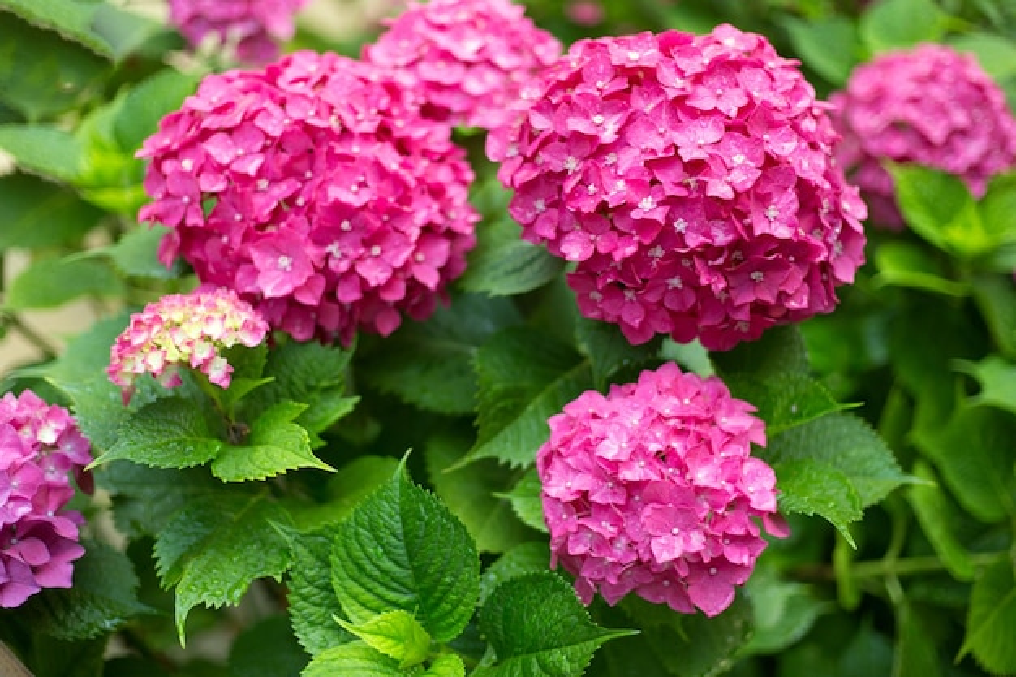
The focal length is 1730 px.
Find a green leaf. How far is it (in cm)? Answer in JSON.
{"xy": [406, 560], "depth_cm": 79.1}
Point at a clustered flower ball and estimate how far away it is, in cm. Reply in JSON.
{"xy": [685, 184], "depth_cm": 80.1}
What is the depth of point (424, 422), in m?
0.981
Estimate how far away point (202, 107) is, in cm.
86.3
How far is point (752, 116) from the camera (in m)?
0.808
